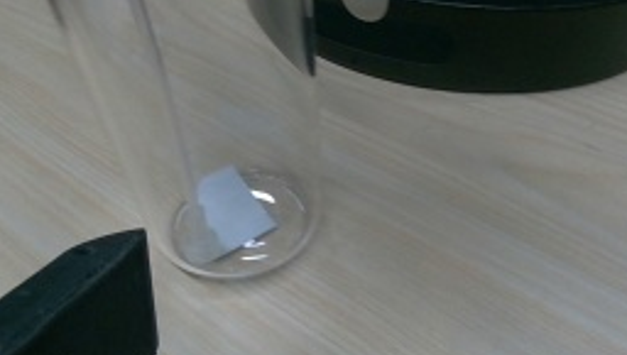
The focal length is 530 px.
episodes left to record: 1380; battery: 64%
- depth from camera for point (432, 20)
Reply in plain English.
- Roughly 0.221 meters.
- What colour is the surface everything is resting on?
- It is a pale beige wood colour.
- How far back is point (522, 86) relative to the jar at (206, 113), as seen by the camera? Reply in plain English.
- The gap is 0.103 meters.
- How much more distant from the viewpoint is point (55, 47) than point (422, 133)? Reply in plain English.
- Point (55, 47) is 0.066 meters farther back.
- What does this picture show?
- A clear, round-bottomed container stands on a pale wood-grain surface with a small flat piece inside it, near a dark rounded object and a dark gripper finger.
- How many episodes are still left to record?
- 1380 episodes
